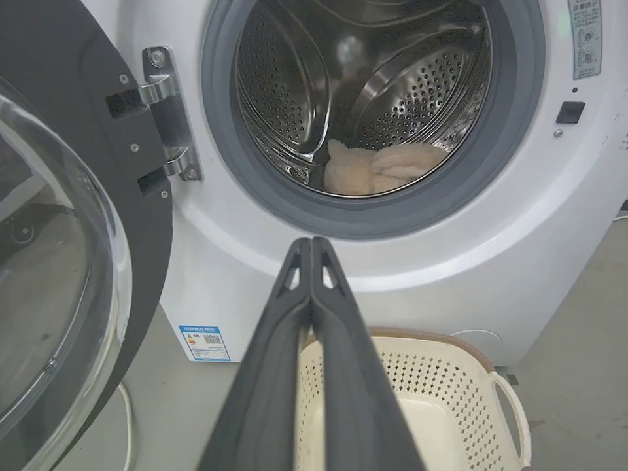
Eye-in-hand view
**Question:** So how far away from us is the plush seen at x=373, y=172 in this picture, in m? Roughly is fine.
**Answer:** About 0.52 metres from the camera.

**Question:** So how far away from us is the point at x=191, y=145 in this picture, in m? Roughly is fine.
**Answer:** About 0.35 metres from the camera.

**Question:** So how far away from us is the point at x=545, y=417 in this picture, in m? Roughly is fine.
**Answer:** About 0.53 metres from the camera.

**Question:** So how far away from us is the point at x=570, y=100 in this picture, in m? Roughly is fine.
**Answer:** About 0.30 metres from the camera.

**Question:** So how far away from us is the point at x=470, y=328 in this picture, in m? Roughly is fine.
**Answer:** About 0.50 metres from the camera.

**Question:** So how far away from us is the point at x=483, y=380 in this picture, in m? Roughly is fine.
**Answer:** About 0.45 metres from the camera.

